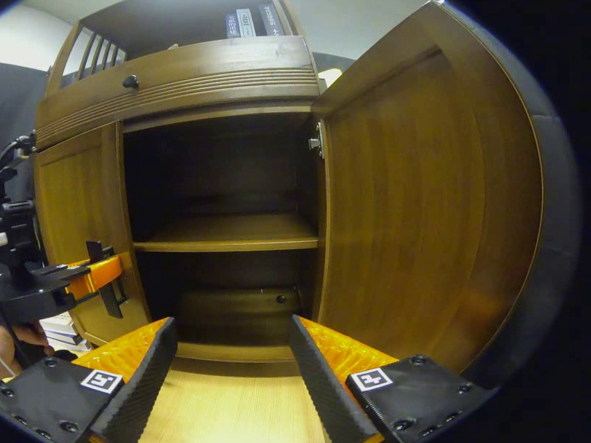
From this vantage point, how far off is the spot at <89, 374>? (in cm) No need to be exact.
4 cm

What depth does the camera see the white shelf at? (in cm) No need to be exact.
I can't see the white shelf here.

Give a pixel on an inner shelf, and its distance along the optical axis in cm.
<231, 232>, 39 cm

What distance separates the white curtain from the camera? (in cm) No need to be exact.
This photo doesn't show any white curtain.

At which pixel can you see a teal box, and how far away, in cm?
There isn't a teal box in this view.

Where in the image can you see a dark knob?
<129, 81>

